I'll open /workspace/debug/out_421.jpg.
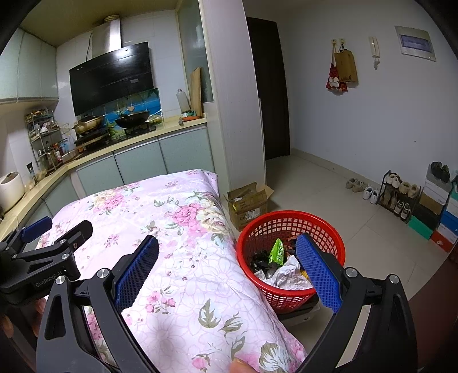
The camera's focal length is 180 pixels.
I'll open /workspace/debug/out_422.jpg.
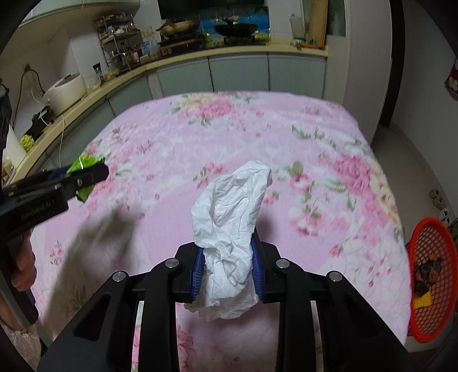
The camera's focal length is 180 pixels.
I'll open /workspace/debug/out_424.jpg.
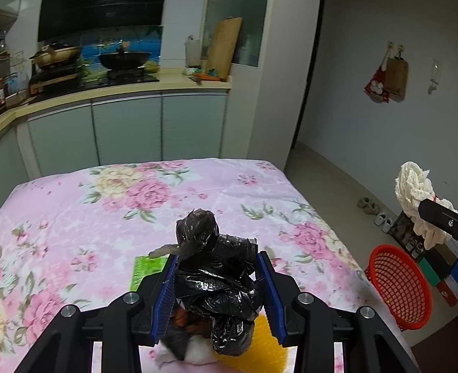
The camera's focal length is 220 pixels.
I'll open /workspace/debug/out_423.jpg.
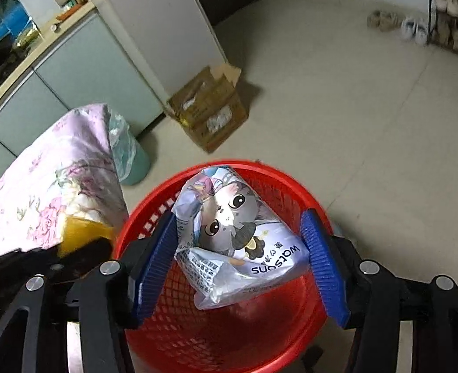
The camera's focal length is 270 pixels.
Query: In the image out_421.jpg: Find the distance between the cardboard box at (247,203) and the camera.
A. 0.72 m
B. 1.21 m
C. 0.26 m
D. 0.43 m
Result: B.
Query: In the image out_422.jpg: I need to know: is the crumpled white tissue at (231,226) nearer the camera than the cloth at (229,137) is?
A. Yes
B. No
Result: A.
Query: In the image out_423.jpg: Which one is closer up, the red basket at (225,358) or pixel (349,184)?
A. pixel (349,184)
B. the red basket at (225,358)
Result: B.
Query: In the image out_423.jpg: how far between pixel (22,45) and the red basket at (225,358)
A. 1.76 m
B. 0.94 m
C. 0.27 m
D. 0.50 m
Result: A.
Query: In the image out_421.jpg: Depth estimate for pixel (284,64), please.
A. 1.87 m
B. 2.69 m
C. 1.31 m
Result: A.
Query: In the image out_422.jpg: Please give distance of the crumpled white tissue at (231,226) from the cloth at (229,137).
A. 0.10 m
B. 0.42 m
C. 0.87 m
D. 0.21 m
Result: D.
